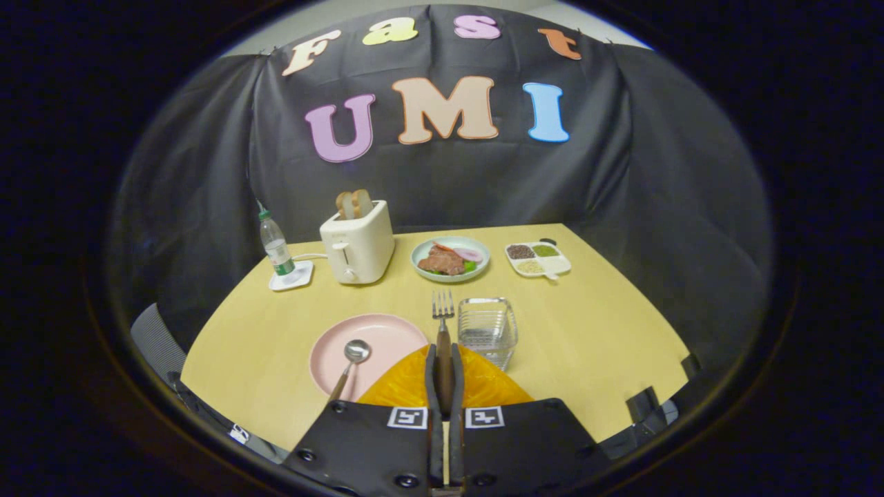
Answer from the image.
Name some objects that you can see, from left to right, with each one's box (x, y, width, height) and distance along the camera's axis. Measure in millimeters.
green plastic bottle: [259, 209, 35, 66], 459 mm
white coaster: [269, 260, 45, 31], 560 mm
colorful letter: [305, 94, 70, 68], 602 mm
pink plate: [309, 313, 120, 88], 367 mm
white toaster: [320, 200, 75, 84], 473 mm
silver spoon: [329, 339, 42, 63], 330 mm
bread slice: [336, 192, 18, 28], 513 mm
bread slice: [352, 188, 22, 30], 524 mm
colorful letter: [392, 76, 106, 68], 603 mm
light blue plate: [411, 236, 79, 47], 637 mm
cooked meat: [418, 246, 47, 29], 524 mm
clear glass container: [458, 298, 60, 73], 359 mm
white divided dish: [504, 242, 68, 37], 530 mm
colorful letter: [523, 83, 46, 59], 652 mm

